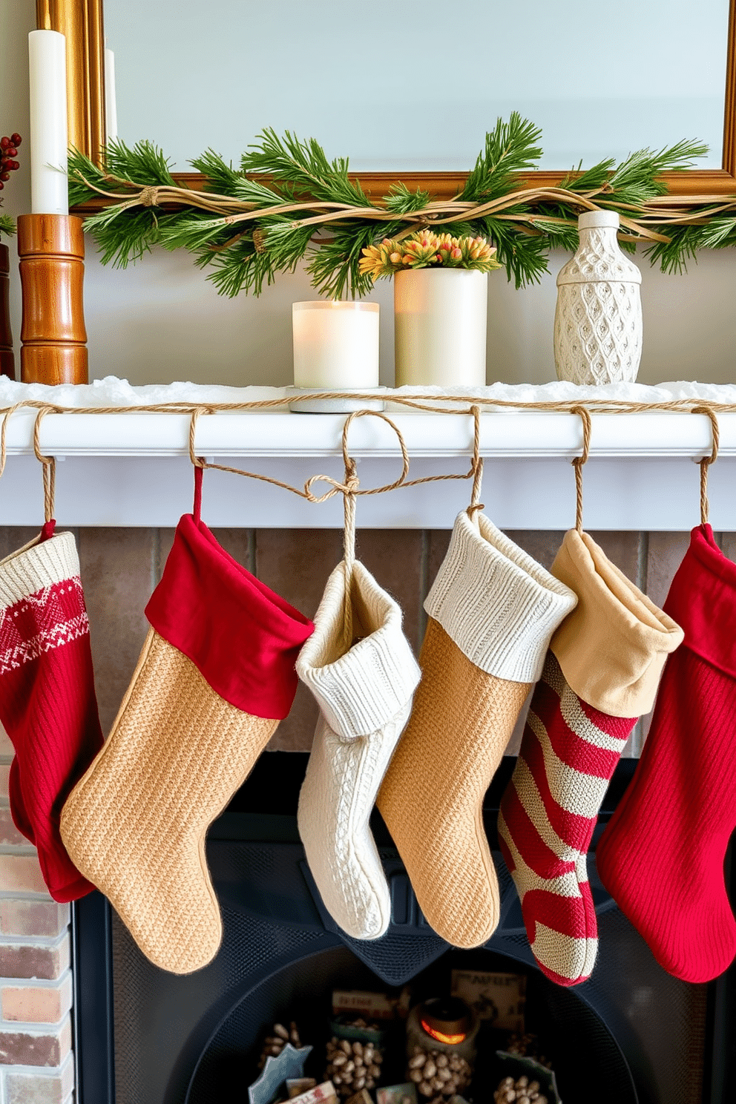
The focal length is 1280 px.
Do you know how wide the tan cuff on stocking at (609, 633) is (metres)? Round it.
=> 0.1 meters
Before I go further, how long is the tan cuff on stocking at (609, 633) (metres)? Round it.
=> 0.2 meters
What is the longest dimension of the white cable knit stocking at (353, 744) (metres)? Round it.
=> 0.4 meters
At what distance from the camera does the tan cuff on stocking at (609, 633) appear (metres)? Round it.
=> 1.2 meters
